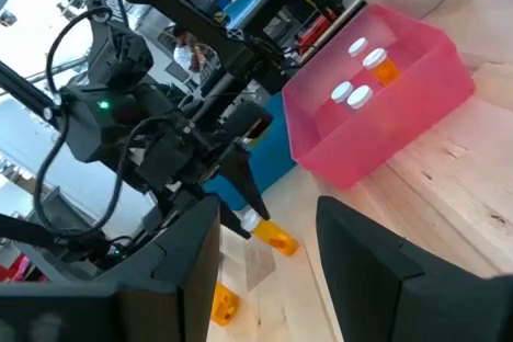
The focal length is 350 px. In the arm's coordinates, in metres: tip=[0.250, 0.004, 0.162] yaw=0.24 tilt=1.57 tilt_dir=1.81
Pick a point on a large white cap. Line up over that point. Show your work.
Large white cap: pixel (361, 44)
Spot straight below the gripper: below the image
Gap right in the image ~ 0.126 m
Gap up in the image ~ 0.394 m
Image right, in the arm's axes = (cos(yaw), sin(yaw)) = (cos(0.24), sin(0.24)) = (0.971, 0.238)
Image up, in the arm's axes = (-sin(yaw), cos(yaw)) = (-0.238, 0.971)
Move = gap right * image right + gap up * image up = 0.126 * (0.971, 0.238) + 0.394 * (-0.238, 0.971) = (0.029, 0.413) m
New position = tip + move = (0.250, 0.004) + (0.029, 0.413) = (0.279, 0.417) m
Length of the move = sqrt(0.029**2 + 0.413**2) = 0.414 m
Lined up already (within 0.02 m)? 0.414 >= 0.02, so no
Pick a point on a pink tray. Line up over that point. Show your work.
Pink tray: pixel (343, 140)
Spot straight below the gripper: below the image
Gap right in the image ~ 0.023 m
Gap up in the image ~ 0.252 m
Image right, in the arm's axes = (cos(yaw), sin(yaw)) = (cos(0.24), sin(0.24)) = (0.971, 0.238)
Image up, in the arm's axes = (-sin(yaw), cos(yaw)) = (-0.238, 0.971)
Move = gap right * image right + gap up * image up = 0.023 * (0.971, 0.238) + 0.252 * (-0.238, 0.971) = (-0.038, 0.250) m
New position = tip + move = (0.250, 0.004) + (-0.038, 0.250) = (0.212, 0.254) m
Length of the move = sqrt((-0.038)**2 + 0.250**2) = 0.253 m
Lined up already (within 0.02 m)? 0.253 >= 0.02, so no
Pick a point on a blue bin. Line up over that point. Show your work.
Blue bin: pixel (273, 162)
Spot straight below the gripper: below the image
Gap right in the image ~ -0.078 m
Gap up in the image ~ 0.401 m
Image right, in the arm's axes = (cos(yaw), sin(yaw)) = (cos(0.24), sin(0.24)) = (0.971, 0.238)
Image up, in the arm's axes = (-sin(yaw), cos(yaw)) = (-0.238, 0.971)
Move = gap right * image right + gap up * image up = -0.078 * (0.971, 0.238) + 0.401 * (-0.238, 0.971) = (-0.171, 0.371) m
New position = tip + move = (0.250, 0.004) + (-0.171, 0.371) = (0.079, 0.375) m
Length of the move = sqrt((-0.171)**2 + 0.371**2) = 0.409 m
Lined up already (within 0.02 m)? 0.409 >= 0.02, so no
